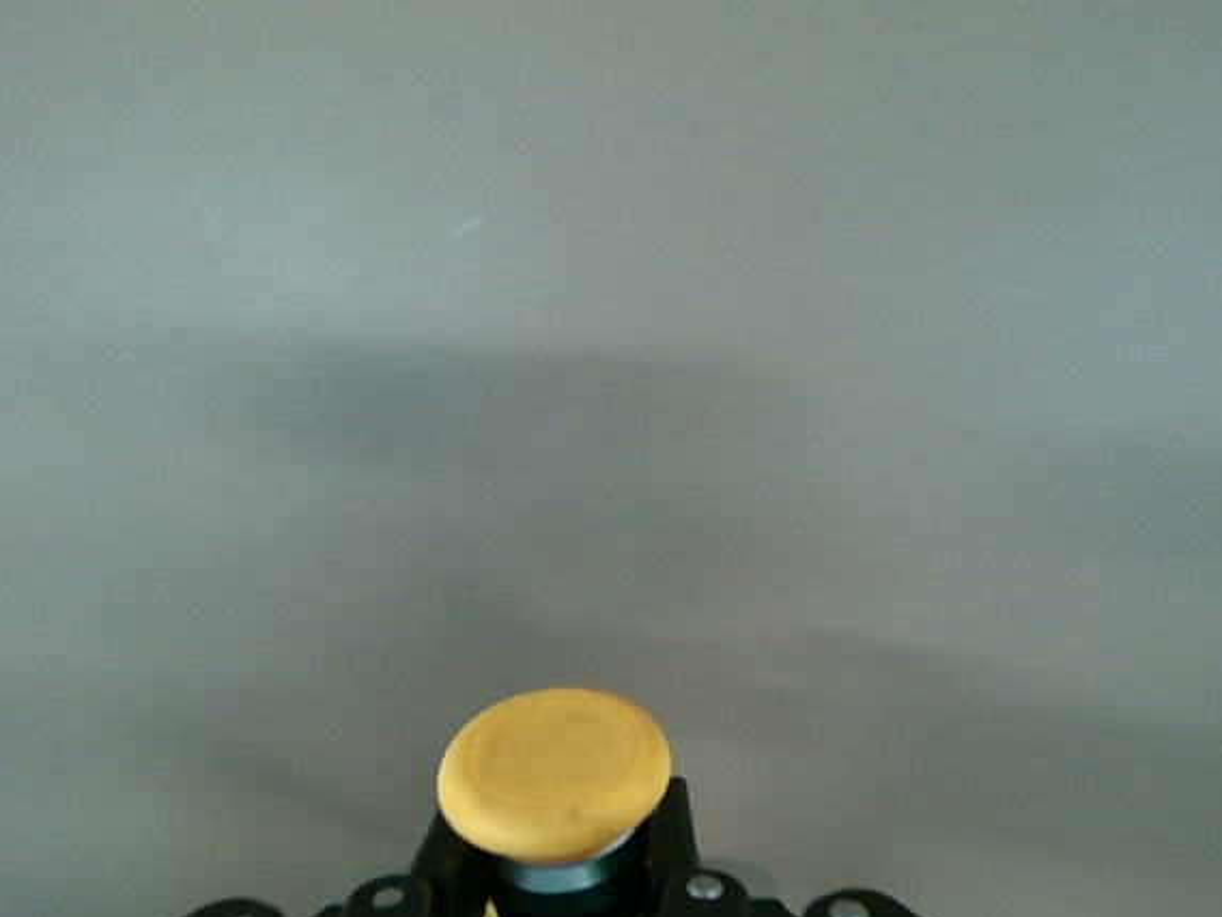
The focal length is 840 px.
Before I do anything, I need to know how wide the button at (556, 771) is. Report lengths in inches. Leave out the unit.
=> 1.6
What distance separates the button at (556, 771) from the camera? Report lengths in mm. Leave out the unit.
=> 141
